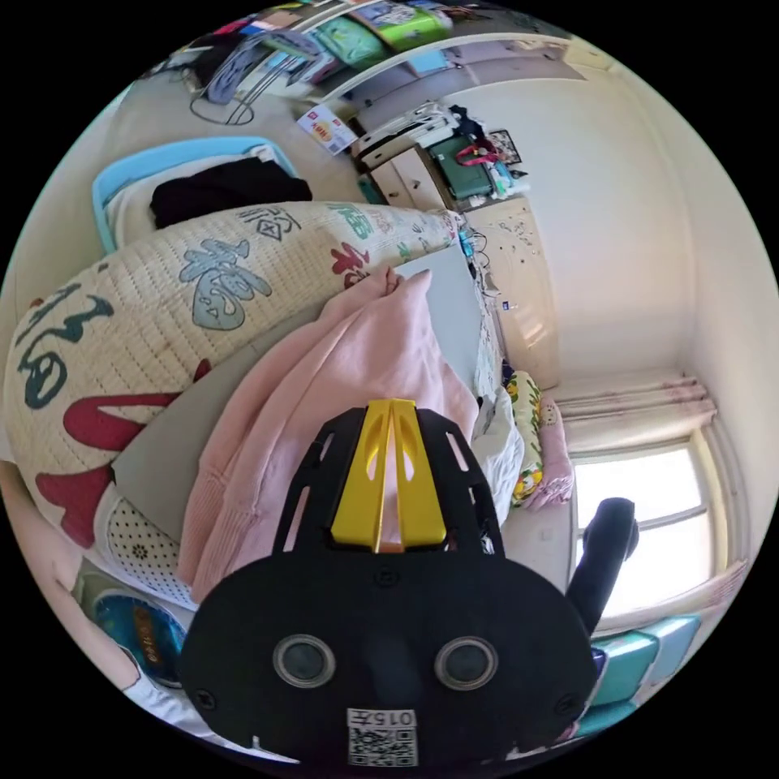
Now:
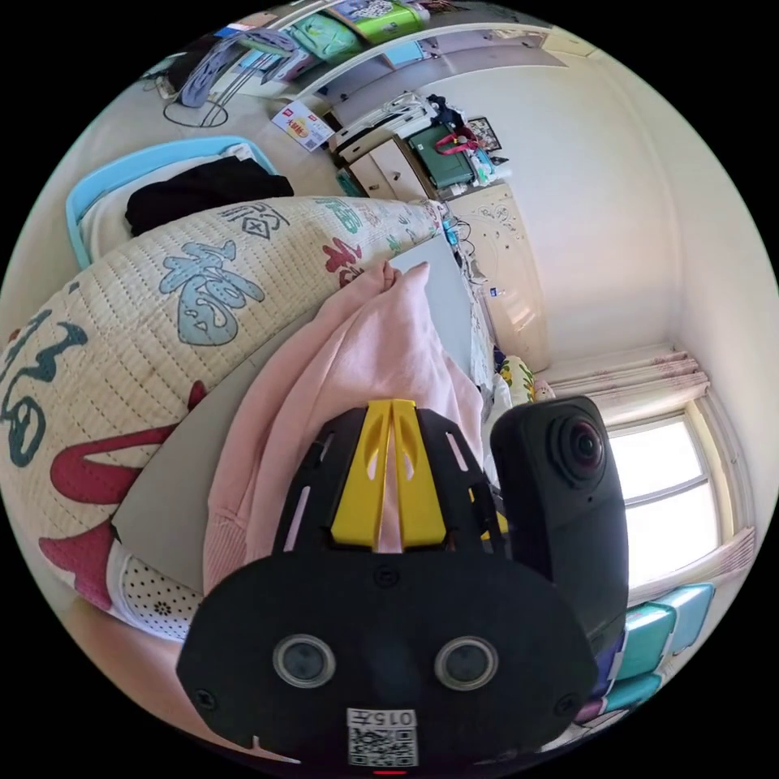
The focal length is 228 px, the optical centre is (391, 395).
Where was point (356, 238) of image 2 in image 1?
[366, 243]
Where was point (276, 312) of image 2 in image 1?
[280, 307]
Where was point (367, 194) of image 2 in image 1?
[386, 201]
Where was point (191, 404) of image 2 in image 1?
[196, 377]
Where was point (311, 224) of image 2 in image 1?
[321, 228]
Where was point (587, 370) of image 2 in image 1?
[595, 390]
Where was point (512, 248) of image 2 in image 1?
[527, 263]
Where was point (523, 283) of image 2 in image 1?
[537, 299]
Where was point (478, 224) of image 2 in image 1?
[494, 236]
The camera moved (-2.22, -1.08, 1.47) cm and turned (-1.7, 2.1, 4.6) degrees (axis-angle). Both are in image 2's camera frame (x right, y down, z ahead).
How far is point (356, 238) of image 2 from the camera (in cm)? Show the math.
In image 1: (366, 243)
Lens distortion: too large to triangulate
Estimated depth ≈ 33.3 cm
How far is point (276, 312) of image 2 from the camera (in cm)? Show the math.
In image 1: (280, 307)
Lens distortion: too large to triangulate
Estimated depth ≈ 18.1 cm
